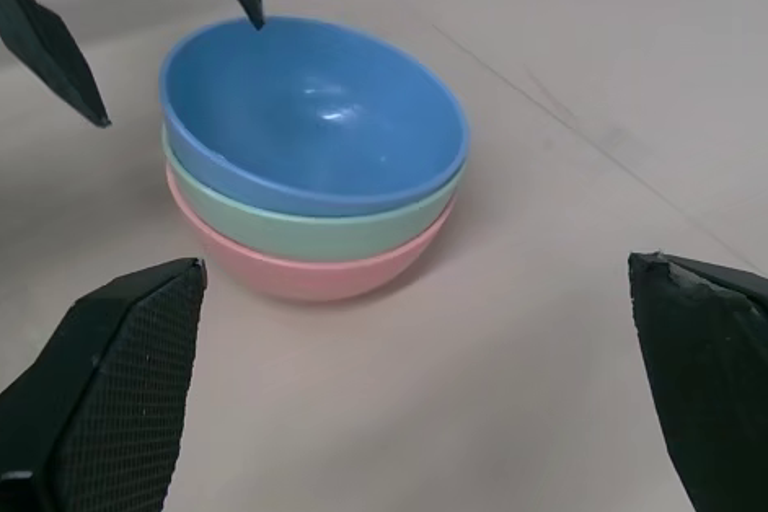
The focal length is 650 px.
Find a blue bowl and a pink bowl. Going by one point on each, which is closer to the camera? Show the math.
Blue bowl: pixel (315, 116), depth ≈ 34.2 cm
Pink bowl: pixel (320, 274), depth ≈ 26.3 cm
Compare the depths: 26.3 < 34.2
Closer to the camera: pink bowl
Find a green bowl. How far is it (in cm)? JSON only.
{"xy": [310, 225], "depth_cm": 24.6}
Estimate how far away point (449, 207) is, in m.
0.29
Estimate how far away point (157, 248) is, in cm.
31.8
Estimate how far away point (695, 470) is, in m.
0.08
